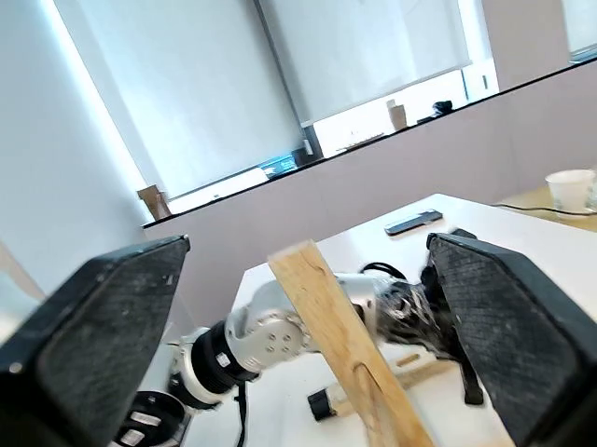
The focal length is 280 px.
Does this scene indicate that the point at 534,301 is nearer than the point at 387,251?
Yes

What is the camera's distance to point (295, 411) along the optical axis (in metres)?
0.365

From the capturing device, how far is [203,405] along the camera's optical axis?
0.272 meters

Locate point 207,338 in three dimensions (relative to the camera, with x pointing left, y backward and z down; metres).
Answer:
(0.092, -0.271, 0.100)

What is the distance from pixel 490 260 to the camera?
0.069 metres

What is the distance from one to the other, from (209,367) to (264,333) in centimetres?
7.0

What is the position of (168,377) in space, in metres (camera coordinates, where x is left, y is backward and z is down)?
(0.124, -0.260, 0.131)

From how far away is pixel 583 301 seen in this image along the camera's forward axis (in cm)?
35.5

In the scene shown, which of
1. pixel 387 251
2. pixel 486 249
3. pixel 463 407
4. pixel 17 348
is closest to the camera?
pixel 17 348

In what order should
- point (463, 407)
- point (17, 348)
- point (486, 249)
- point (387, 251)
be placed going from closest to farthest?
point (17, 348)
point (486, 249)
point (463, 407)
point (387, 251)

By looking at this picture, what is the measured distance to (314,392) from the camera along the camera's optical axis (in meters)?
0.382

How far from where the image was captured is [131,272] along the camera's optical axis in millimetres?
67

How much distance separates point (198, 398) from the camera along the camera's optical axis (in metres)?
0.265

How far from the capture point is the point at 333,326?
208 millimetres

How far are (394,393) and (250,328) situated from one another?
4.87 inches

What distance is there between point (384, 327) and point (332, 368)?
5.6 centimetres

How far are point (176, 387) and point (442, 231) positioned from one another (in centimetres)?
65.3

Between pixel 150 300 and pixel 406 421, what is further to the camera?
pixel 406 421

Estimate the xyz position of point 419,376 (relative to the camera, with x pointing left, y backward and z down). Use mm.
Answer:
(-139, -343, 172)

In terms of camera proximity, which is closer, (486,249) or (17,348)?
(17,348)

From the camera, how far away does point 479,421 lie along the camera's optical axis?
27.4 centimetres

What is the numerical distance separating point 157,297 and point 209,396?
237 mm
